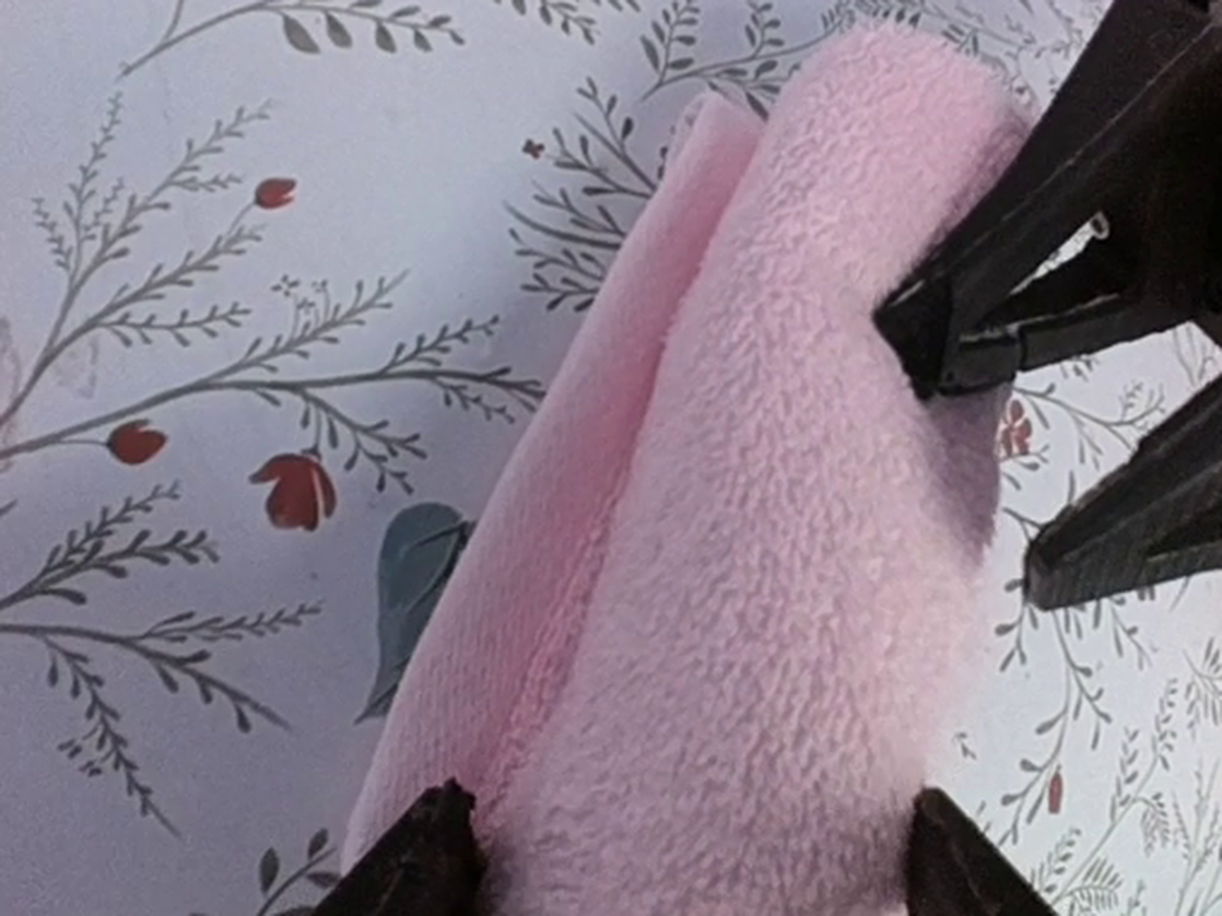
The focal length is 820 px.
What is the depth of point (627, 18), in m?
0.164
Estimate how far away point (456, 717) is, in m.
0.103
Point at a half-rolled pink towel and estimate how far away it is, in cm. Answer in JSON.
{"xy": [755, 642], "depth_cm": 8.4}
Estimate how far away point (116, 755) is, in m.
0.084
